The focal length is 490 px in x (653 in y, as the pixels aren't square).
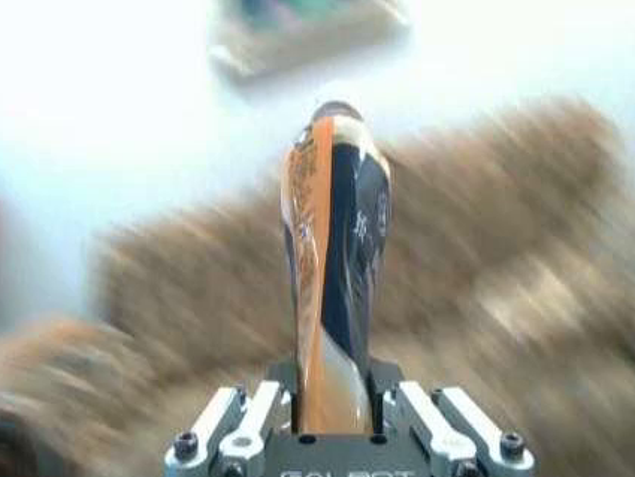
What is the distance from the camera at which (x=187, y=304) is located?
1.449 meters

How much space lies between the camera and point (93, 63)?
1644 mm

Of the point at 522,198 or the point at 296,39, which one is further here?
the point at 296,39

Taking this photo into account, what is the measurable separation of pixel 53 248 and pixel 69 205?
14.8 cm

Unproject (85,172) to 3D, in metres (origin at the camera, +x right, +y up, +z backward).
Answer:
(-0.830, 0.177, -1.710)

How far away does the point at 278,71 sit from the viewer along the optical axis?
1565mm

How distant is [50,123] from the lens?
170.0 cm

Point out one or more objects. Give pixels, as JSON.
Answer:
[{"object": "tan bottle", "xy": [333, 256]}]

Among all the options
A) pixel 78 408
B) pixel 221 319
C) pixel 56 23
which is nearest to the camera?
pixel 78 408

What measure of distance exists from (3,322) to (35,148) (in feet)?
1.698

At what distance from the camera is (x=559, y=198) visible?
1.270m

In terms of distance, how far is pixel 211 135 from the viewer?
64.08 inches

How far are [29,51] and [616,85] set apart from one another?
6.330ft

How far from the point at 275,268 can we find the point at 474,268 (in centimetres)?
55.2

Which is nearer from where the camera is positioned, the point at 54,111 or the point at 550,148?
the point at 550,148

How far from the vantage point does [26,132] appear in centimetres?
172.1

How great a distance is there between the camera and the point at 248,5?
153.8cm

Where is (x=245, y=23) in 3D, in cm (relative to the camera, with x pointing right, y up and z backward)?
(-23.2, 52.0, -154.4)
